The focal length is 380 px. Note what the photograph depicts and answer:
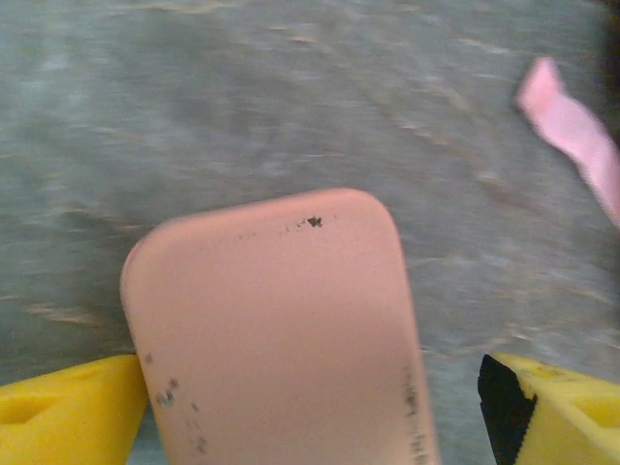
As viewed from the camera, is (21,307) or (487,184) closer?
(21,307)

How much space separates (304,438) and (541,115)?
0.16 m

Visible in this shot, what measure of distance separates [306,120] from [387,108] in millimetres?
32

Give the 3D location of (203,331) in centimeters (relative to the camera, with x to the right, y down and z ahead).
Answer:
(-2.0, 2.0, 7.7)

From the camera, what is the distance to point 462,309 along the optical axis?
0.15 m

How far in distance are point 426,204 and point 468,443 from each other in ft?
0.32

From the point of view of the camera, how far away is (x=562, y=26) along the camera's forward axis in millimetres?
173

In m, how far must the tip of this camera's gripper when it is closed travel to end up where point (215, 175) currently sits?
0.06

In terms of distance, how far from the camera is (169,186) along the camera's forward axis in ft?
0.35

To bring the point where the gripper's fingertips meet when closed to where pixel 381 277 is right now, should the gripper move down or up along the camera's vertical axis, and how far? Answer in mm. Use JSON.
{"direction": "up", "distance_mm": 25}

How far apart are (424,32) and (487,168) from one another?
0.192 feet

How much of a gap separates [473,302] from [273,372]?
10.3 centimetres

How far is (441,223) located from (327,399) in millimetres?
87

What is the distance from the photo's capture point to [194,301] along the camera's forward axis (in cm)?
7.6

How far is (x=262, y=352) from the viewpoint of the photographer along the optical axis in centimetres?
8.0

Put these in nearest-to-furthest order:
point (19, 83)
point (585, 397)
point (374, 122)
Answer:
point (585, 397), point (19, 83), point (374, 122)

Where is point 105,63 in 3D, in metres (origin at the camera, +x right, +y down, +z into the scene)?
(-0.053, -0.045, 0.099)

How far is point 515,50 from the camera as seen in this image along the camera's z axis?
0.530 feet

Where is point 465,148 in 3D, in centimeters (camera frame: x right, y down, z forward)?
(6.4, -3.4, 15.0)

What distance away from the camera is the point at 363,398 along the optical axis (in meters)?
0.09

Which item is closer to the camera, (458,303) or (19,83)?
(19,83)

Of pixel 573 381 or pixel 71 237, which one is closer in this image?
pixel 573 381

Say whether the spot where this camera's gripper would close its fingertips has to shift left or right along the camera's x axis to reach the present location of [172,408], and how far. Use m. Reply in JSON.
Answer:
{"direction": "left", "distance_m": 0.028}

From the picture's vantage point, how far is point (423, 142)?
14.2cm

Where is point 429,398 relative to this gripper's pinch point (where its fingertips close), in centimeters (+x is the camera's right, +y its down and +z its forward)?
(4.6, 2.8, 5.1)

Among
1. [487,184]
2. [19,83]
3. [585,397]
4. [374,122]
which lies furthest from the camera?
[487,184]

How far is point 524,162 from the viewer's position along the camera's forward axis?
16.4cm
